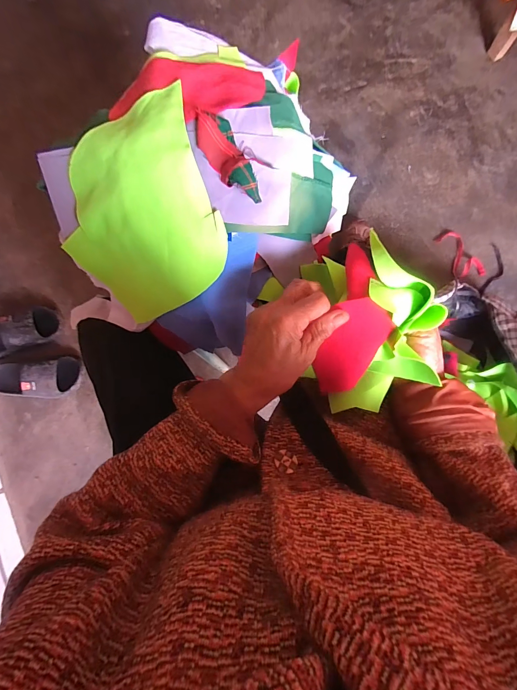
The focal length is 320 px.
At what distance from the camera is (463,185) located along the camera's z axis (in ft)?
2.715

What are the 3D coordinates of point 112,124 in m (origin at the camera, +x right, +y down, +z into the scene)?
(-0.139, -0.210, 0.307)

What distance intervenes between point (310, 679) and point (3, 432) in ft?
3.464

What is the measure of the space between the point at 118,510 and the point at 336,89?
1110 mm

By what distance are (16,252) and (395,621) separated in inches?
49.76

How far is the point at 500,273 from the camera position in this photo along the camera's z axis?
2.607ft

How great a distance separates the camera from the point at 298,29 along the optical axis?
94.2cm

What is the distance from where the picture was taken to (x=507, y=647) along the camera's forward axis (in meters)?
0.179

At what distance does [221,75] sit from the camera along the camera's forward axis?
12.57 inches

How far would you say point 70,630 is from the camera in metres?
0.174

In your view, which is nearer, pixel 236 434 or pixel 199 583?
pixel 199 583

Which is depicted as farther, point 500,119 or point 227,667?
point 500,119

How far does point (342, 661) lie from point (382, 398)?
265 mm

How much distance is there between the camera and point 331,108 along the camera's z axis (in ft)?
2.941

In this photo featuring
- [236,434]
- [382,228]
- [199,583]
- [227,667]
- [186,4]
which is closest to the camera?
[227,667]

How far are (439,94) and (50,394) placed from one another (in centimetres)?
130.8

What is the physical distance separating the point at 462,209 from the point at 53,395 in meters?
1.168

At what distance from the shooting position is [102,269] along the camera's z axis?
1.194 ft

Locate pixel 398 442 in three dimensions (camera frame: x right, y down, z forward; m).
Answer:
(0.160, 0.111, 0.370)

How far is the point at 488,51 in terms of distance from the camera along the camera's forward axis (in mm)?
857

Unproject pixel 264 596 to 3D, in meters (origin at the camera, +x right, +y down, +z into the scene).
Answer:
(0.004, 0.142, 0.182)

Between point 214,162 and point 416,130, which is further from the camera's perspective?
point 416,130

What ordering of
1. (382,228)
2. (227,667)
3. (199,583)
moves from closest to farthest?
1. (227,667)
2. (199,583)
3. (382,228)
